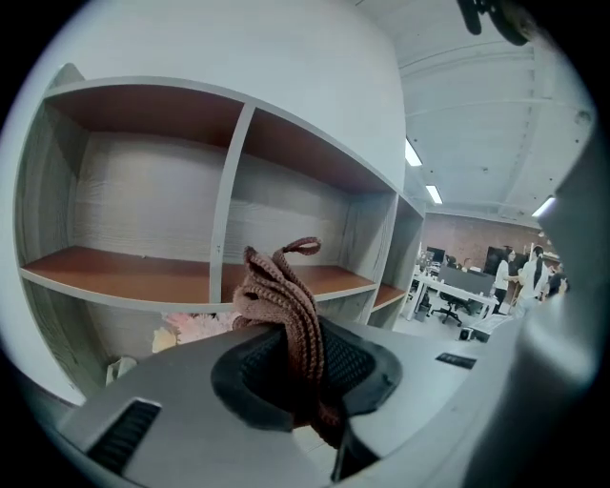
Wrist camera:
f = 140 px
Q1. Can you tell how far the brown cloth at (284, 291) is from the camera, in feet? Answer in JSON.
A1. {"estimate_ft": 0.3}

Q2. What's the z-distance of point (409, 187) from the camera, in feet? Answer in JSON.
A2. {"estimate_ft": 11.3}

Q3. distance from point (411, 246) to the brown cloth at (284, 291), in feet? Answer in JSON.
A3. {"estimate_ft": 1.7}

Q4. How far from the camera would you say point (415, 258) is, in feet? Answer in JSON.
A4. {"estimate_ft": 1.4}

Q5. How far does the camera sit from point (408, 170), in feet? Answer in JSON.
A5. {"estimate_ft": 8.8}

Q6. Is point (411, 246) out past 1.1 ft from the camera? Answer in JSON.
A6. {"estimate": true}

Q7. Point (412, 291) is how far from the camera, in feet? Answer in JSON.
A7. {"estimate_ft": 9.0}

